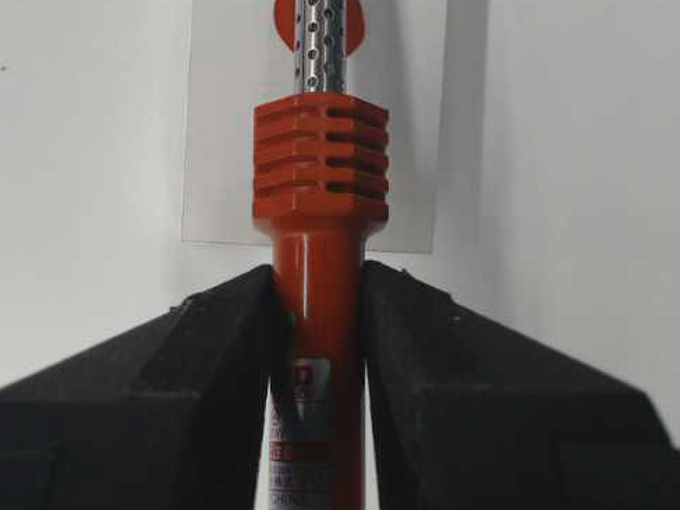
Give the depth of point column 361, row 133 relative to the camera. Tell me briefly.
Roughly 0.155 meters.
Using depth, how far is point column 570, row 337 from point column 339, row 103? Tell me briefly.
Approximately 0.099 meters.
Point column 390, row 236 further away than point column 346, row 457? True or false?
true
Estimate the distance between the camera and point column 339, row 103. Tell me briefly.
Somewhere near 0.154 meters.
depth of point column 570, row 337
Tell me briefly.
About 0.221 meters.
What is the distance between point column 346, row 457 and point column 156, row 222, measured point to point? Tell me briefly.
Looks like 0.085 meters.
Point column 106, row 102 — depth? Tell me briefly.
Roughly 0.206 meters.
